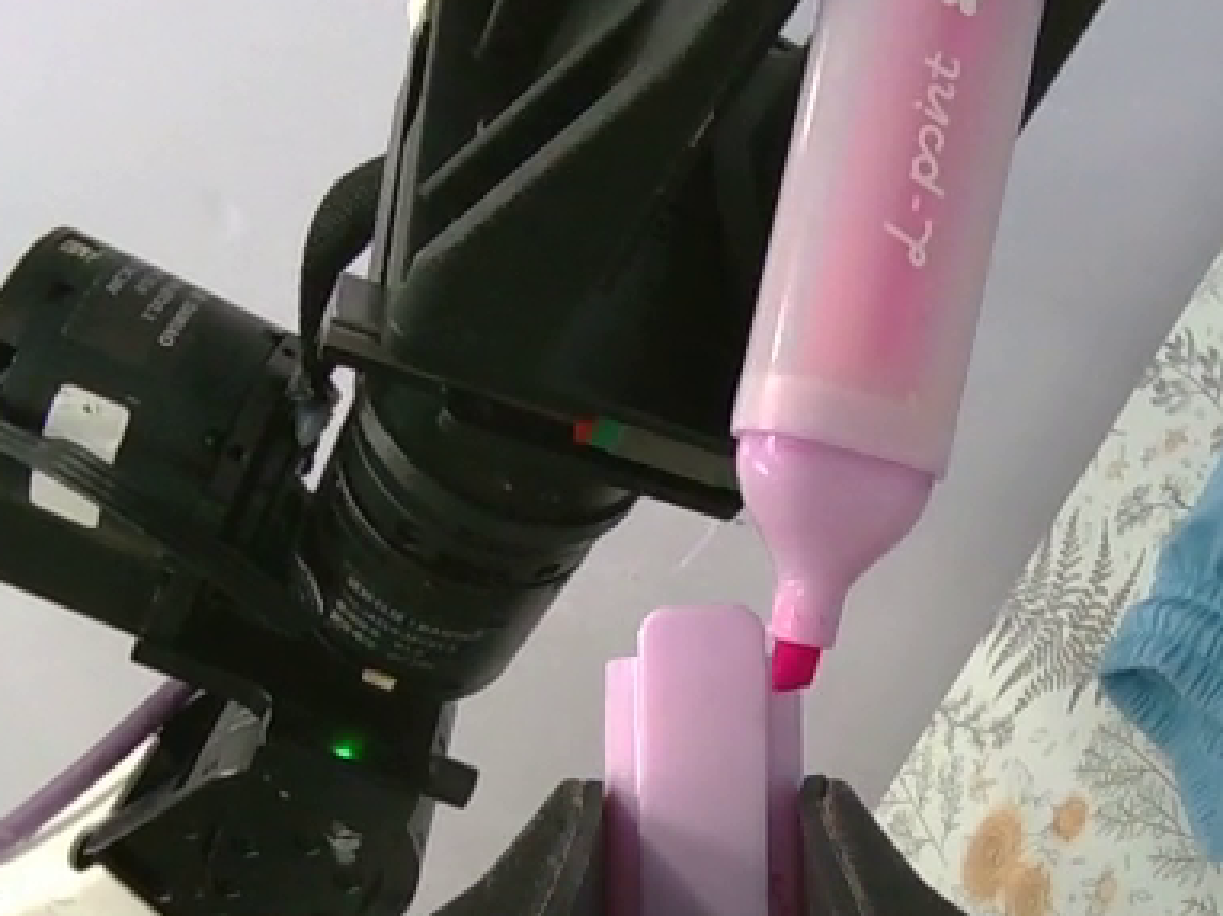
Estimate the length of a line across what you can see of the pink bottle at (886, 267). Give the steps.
Actual span: about 2.1 cm
Opposite edges: (773, 244), (979, 287)
Apparent span = sqrt((979 - 773)^2 + (287 - 244)^2) = 210 px
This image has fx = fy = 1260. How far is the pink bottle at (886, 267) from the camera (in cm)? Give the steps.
Distance = focal length * actual span / apparent span = 1260 * 2.1 / 210 = 12.6 cm
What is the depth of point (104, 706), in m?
0.678
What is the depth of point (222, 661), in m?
0.269
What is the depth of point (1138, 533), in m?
0.552
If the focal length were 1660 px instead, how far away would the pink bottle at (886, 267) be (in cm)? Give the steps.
Distance = focal length * actual span / apparent span = 1660 * 2.1 / 210 = 16.6 cm
